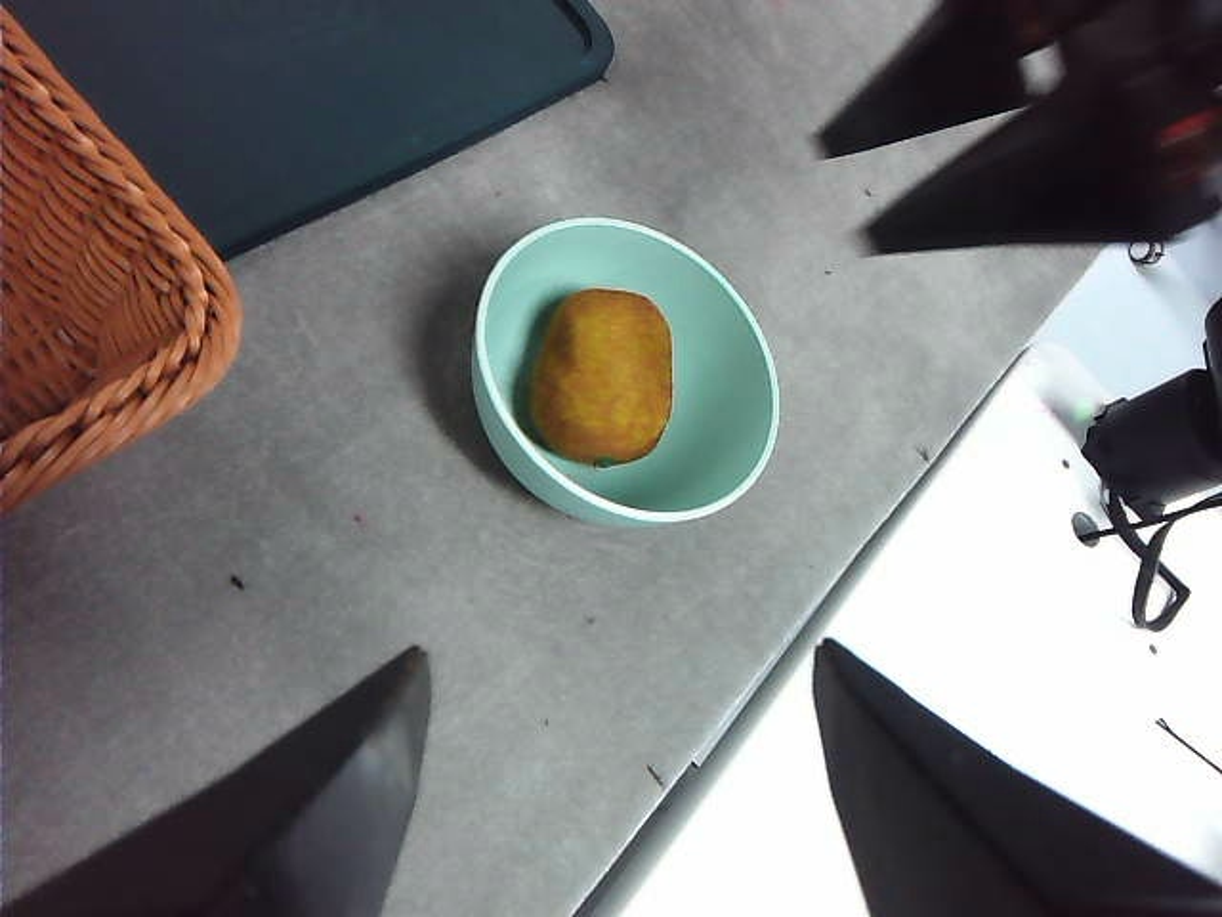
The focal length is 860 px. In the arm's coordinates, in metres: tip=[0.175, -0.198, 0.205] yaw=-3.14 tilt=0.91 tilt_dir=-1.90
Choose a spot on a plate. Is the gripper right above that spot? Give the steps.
Plate: pixel (327, 98)
Going straight down, the gripper lands at: (405, 808)
Error right in the picture ~ -0.066 m
Error up in the picture ~ 0.264 m
Picture right, in the arm's axes = (cos(yaw), sin(yaw)) = (cos(-3.14), sin(-3.14)) = (-1.000, -0.002)
Picture up, in the arm's axes = (-sin(yaw), cos(yaw)) = (0.002, -1.000)
Move = error right * picture right + error up * picture up = -0.066 * (-1.000, -0.002) + 0.264 * (0.002, -1.000) = (0.067, -0.264) m
New position = tip + move = (0.175, -0.198) + (0.067, -0.264) = (0.242, -0.462) m
Length of the move = sqrt(0.067**2 + (-0.264)**2) = 0.272 m
Lined up (within 0.02 m)? 0.272 >= 0.02, so no
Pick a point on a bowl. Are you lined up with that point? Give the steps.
Bowl: pixel (724, 383)
Going straight down, the gripper lands at: (405, 808)
Error right in the picture ~ 0.107 m
Error up in the picture ~ 0.165 m
Picture right, in the arm's axes = (cos(yaw), sin(yaw)) = (cos(-3.14), sin(-3.14)) = (-1.000, -0.002)
Picture up, in the arm's axes = (-sin(yaw), cos(yaw)) = (0.002, -1.000)
Move = error right * picture right + error up * picture up = 0.107 * (-1.000, -0.002) + 0.165 * (0.002, -1.000) = (-0.107, -0.165) m
New position = tip + move = (0.175, -0.198) + (-0.107, -0.165) = (0.068, -0.363) m
Length of the move = sqrt((-0.107)**2 + (-0.165)**2) = 0.197 m
Lined up (within 0.02 m)? 0.197 >= 0.02, so no
